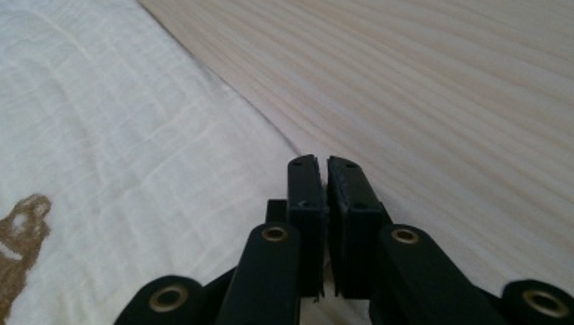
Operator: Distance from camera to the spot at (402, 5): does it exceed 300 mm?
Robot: no
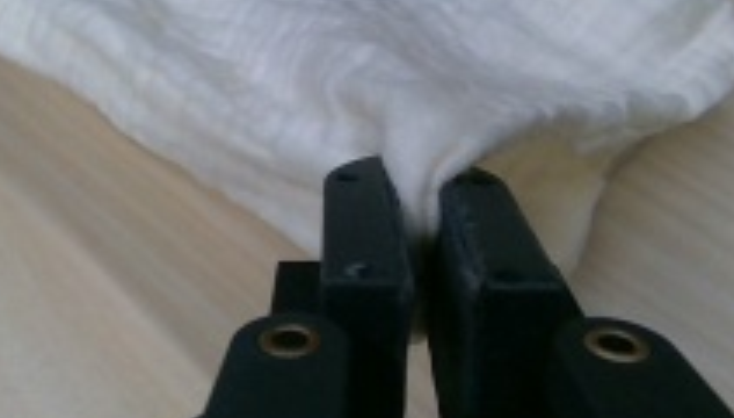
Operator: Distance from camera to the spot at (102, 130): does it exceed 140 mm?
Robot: yes
